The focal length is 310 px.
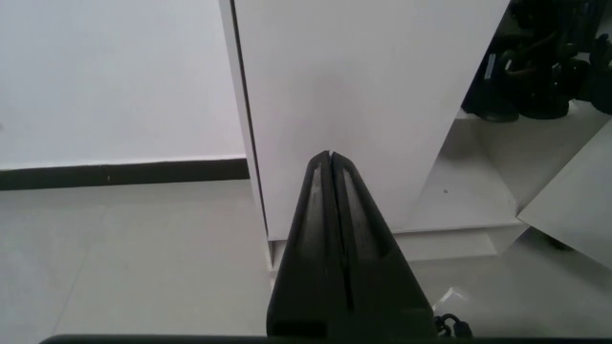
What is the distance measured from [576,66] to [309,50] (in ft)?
0.86

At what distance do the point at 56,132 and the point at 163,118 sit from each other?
0.648 feet

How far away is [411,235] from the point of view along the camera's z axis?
0.59 metres

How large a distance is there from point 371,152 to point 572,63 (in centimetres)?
20.9

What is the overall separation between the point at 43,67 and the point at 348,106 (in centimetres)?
48.7

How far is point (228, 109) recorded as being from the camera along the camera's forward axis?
0.55m

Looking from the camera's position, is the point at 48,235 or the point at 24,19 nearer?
the point at 24,19

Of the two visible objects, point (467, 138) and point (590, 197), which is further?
point (467, 138)

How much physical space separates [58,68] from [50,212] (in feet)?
0.99

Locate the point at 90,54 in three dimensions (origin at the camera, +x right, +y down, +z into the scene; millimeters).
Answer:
(-325, -181, 466)

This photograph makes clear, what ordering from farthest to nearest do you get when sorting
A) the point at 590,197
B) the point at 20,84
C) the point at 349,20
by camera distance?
the point at 20,84 → the point at 590,197 → the point at 349,20

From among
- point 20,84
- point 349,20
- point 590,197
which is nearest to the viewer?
point 349,20

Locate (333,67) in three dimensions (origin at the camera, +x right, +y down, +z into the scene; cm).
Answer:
(2.4, -9.2, 26.8)

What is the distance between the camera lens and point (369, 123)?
316 mm

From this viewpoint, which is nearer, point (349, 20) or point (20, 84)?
point (349, 20)

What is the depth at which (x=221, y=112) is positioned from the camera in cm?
55.0

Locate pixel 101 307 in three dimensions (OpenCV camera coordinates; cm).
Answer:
(-34.0, 22.2, 51.3)

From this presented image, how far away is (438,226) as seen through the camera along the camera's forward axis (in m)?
0.47

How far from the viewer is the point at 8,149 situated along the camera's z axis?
57.0cm

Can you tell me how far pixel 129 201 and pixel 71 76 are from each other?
0.25m

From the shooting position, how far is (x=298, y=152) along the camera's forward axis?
0.34 metres

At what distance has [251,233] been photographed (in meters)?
0.60

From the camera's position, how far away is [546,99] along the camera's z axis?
1.063ft
